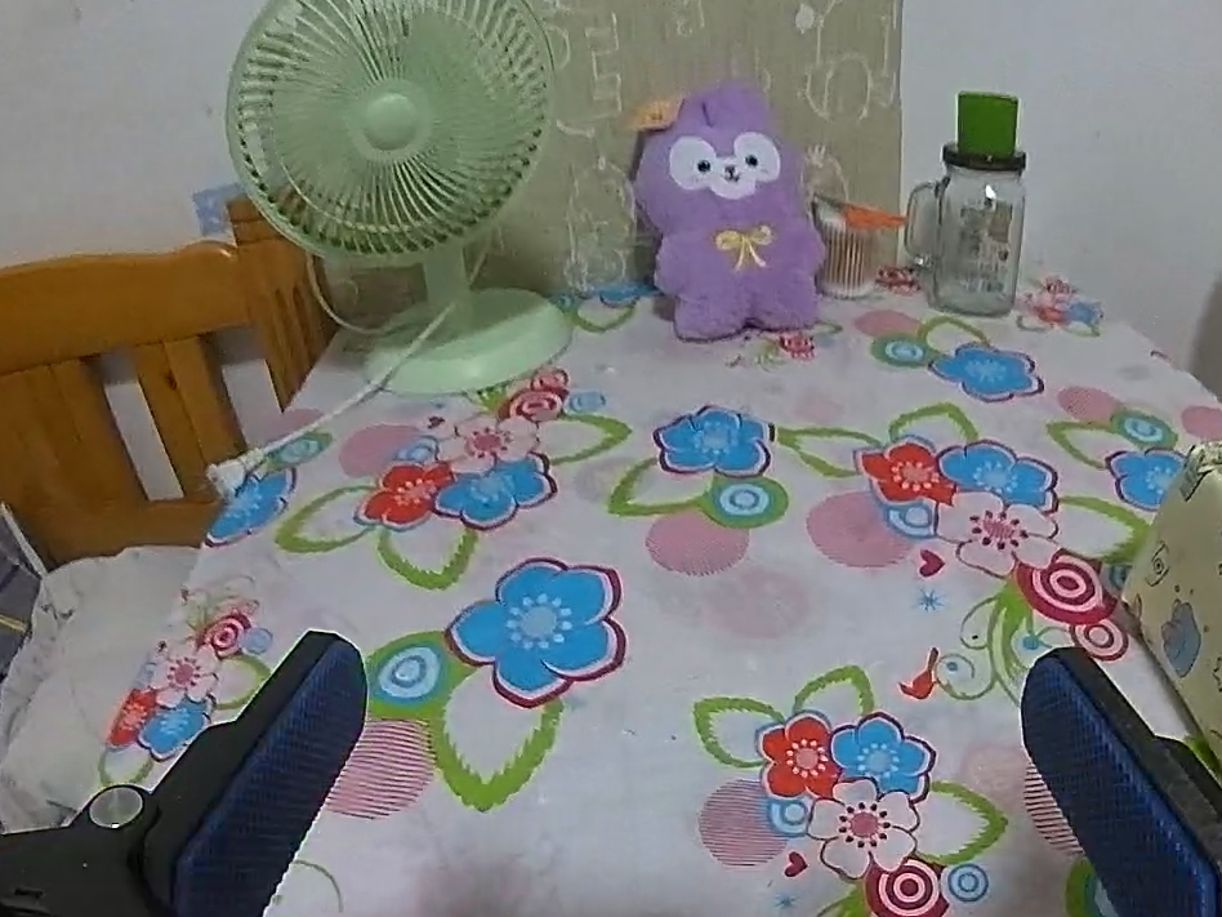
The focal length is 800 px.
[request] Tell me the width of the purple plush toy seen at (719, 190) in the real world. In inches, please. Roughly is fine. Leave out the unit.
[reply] 5
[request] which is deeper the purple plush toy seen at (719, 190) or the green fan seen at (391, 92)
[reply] purple plush toy
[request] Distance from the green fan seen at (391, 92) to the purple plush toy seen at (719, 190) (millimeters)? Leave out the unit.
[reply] 273
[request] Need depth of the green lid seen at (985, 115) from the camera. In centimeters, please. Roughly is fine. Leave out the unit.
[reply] 58
